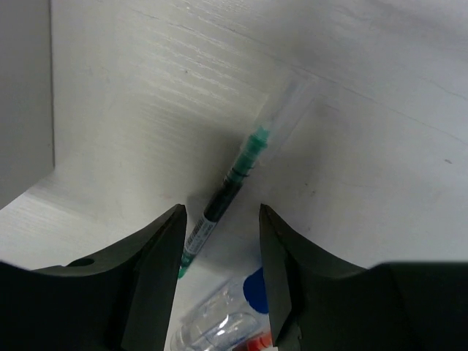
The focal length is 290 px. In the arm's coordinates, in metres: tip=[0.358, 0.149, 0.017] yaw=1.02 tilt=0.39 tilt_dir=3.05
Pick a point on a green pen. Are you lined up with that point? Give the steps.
Green pen: at (228, 191)
Spot straight below the gripper: (222, 211)
Error right in the image ≈ 0.003 m
Error up in the image ≈ 0.014 m
Image right, in the arm's axes = (cos(yaw), sin(yaw)) = (cos(1.02), sin(1.02)) = (0.523, 0.852)
Image up, in the arm's axes = (-sin(yaw), cos(yaw)) = (-0.852, 0.523)
Move = error right × image right + error up × image up = 0.003 × (0.523, 0.852) + 0.014 × (-0.852, 0.523) = (-0.010, 0.010) m
Target = tip + move = (0.358, 0.149) + (-0.010, 0.010) = (0.348, 0.159) m
Distance to move = √((-0.010)² + 0.010²) = 0.014 m
Lined up (within 0.02 m)? 0.014 < 0.02, so yes
